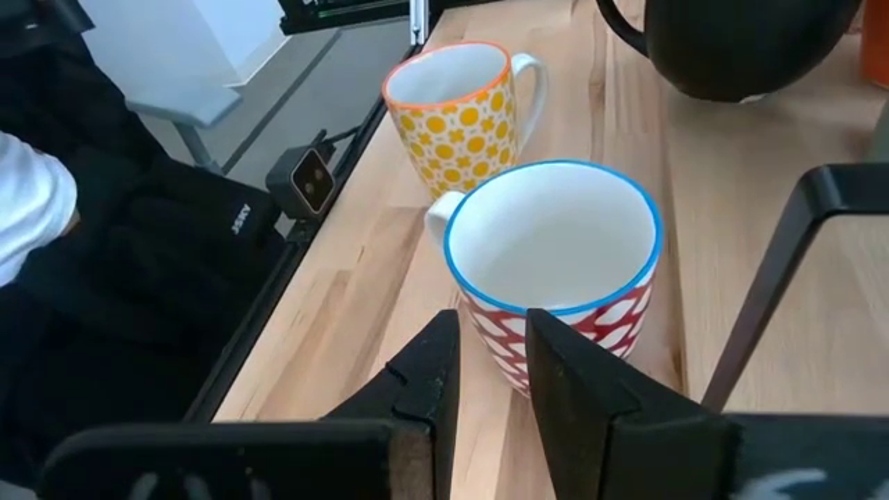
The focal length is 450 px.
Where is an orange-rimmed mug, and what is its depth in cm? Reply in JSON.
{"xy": [449, 150], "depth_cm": 28.9}
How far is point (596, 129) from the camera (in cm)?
39.3
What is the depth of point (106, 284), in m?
0.675
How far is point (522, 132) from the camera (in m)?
0.333
